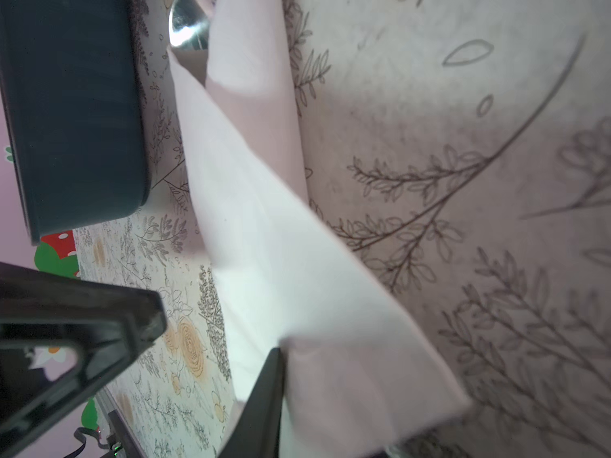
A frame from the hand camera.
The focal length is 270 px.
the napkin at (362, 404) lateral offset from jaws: Right by 0.02 m
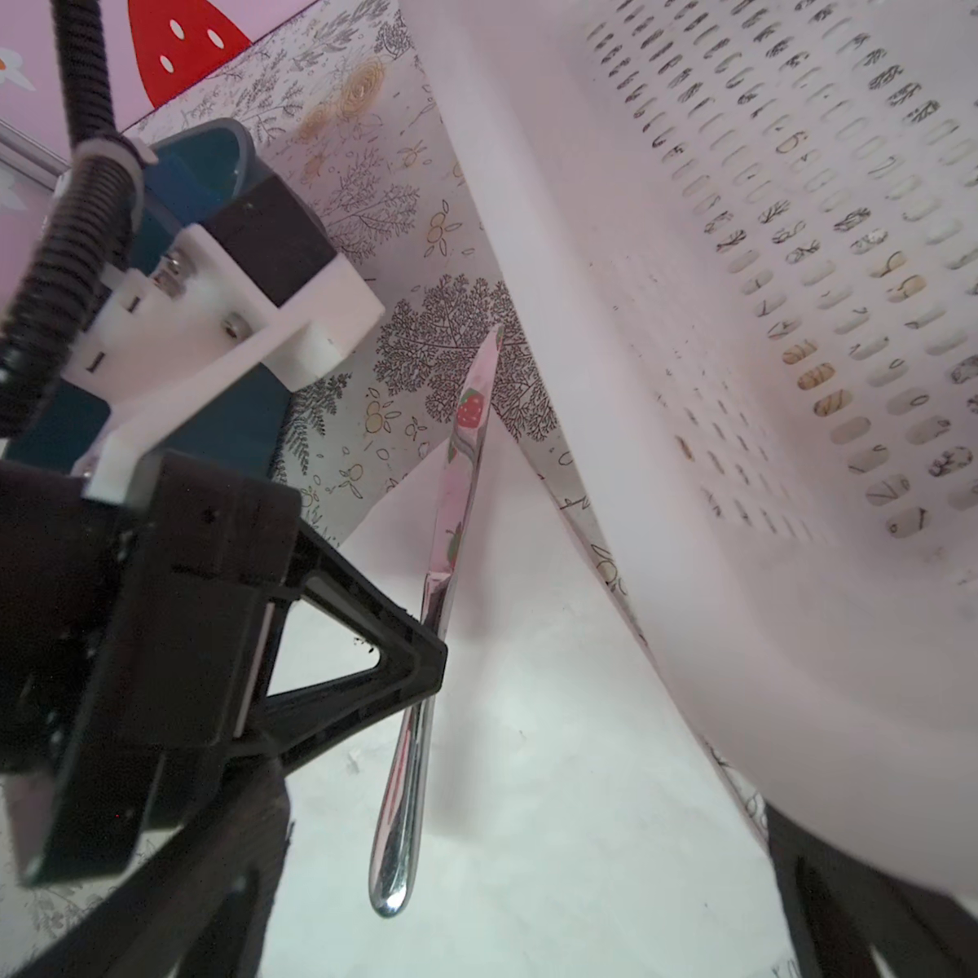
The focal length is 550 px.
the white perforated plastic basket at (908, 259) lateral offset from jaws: Right by 0.12 m
